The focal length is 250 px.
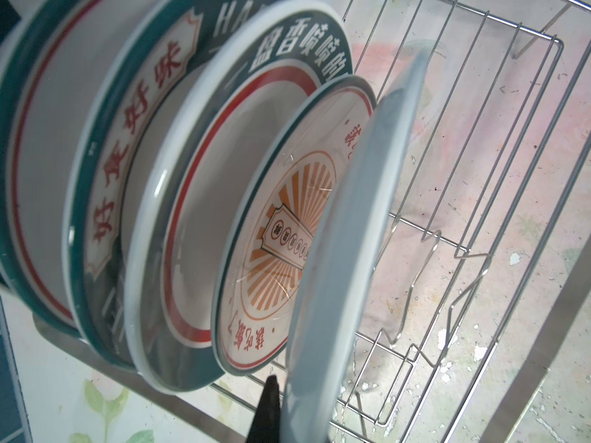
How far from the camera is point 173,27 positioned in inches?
3.04

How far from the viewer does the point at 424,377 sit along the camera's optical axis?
0.822 ft

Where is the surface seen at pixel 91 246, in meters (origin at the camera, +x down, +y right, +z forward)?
(0.008, -0.066, 0.077)

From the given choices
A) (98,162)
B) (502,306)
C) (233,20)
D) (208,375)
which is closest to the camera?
(98,162)

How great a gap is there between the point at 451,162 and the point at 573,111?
121mm

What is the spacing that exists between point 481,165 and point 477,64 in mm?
96

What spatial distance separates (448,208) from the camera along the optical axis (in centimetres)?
26.4

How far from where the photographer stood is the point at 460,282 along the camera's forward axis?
0.843ft

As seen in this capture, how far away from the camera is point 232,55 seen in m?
0.08

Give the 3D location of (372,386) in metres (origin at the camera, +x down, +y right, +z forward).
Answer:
(0.161, 0.080, 0.252)

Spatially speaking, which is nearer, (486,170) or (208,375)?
(208,375)

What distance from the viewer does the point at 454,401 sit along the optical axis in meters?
0.25

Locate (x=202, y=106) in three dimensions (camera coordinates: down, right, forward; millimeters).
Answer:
(-33, -29, 79)

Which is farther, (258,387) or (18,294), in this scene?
(258,387)

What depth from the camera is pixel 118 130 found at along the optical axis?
0.226ft

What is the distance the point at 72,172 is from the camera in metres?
0.06

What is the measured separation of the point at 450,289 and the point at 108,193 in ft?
0.95

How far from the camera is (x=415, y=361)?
0.25 meters

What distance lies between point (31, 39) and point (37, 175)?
0.04 meters

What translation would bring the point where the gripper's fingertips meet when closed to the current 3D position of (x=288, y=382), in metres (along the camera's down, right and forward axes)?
(-0.013, 0.003, -0.018)

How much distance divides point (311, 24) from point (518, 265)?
0.29m

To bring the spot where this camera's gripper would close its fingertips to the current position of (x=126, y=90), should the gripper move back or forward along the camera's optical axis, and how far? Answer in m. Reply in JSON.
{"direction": "back", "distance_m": 0.022}

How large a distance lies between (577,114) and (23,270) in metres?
0.43

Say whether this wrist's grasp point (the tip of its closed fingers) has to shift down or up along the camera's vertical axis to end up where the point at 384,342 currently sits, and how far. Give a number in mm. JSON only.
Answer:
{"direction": "down", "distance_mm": 61}

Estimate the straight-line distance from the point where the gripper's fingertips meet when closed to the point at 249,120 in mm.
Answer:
99

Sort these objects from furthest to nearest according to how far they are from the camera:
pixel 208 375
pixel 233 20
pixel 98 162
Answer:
pixel 208 375 > pixel 233 20 > pixel 98 162

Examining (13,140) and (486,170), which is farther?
(486,170)
